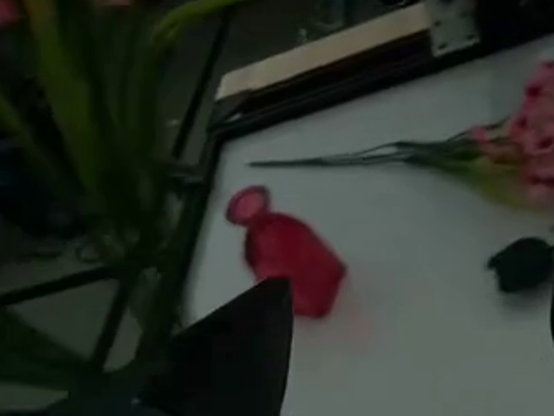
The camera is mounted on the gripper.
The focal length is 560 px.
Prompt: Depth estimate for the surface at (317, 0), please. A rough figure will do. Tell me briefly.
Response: The surface at (317, 0) appears at a camera distance of 119 in.

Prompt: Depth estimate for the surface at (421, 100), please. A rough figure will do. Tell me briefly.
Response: The surface at (421, 100) appears at a camera distance of 23 in.

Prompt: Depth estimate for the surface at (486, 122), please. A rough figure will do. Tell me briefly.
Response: The surface at (486, 122) appears at a camera distance of 20 in.

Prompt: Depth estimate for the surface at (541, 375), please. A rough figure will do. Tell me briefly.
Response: The surface at (541, 375) appears at a camera distance of 13 in.

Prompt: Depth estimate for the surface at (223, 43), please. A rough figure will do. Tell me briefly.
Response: The surface at (223, 43) appears at a camera distance of 128 in.

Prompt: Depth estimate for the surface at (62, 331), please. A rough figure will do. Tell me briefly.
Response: The surface at (62, 331) appears at a camera distance of 83 in.

